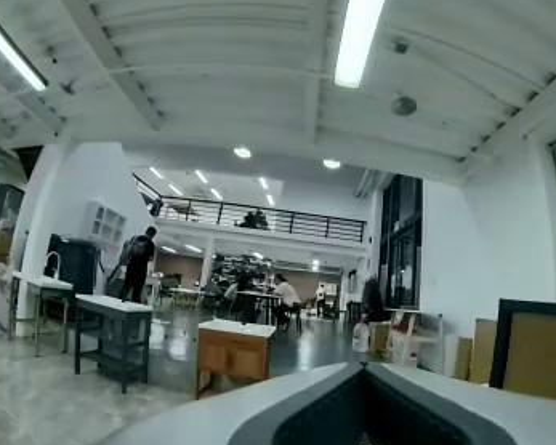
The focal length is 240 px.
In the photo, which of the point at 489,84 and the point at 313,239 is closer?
the point at 489,84

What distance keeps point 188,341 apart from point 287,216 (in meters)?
3.166

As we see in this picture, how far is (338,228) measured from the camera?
5.114 m

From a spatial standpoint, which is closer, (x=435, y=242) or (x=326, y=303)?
(x=435, y=242)

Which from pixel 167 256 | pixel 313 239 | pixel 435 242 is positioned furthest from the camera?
pixel 167 256

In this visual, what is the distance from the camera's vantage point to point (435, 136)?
7.022 feet

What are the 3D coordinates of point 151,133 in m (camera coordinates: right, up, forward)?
(-1.567, 1.062, 2.933)

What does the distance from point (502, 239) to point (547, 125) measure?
44.70 inches

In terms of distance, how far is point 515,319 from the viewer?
0.123 meters

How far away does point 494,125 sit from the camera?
1659 millimetres

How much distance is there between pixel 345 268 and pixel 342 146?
3.396m

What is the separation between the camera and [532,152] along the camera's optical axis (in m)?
1.290

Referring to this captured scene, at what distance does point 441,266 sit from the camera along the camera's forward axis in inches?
106.02

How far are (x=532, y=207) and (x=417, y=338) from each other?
5.854 ft

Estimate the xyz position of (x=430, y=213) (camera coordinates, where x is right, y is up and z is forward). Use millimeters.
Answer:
(2379, 183, 3314)

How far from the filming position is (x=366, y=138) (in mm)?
2553

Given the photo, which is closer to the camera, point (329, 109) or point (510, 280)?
point (510, 280)

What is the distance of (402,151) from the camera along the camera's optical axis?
2.482 meters

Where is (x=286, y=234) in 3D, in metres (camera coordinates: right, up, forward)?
(0.161, -0.251, 5.193)

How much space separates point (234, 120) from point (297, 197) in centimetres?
281.4

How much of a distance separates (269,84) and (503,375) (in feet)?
8.196

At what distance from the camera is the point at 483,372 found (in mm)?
1425

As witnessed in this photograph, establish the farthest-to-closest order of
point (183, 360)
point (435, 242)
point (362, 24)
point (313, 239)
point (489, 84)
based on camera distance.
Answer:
point (313, 239) > point (435, 242) > point (183, 360) > point (489, 84) > point (362, 24)
